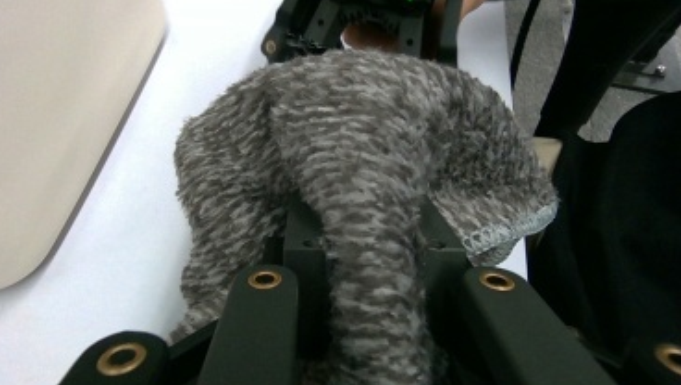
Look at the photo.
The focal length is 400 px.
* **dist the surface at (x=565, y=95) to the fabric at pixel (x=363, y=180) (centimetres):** 53
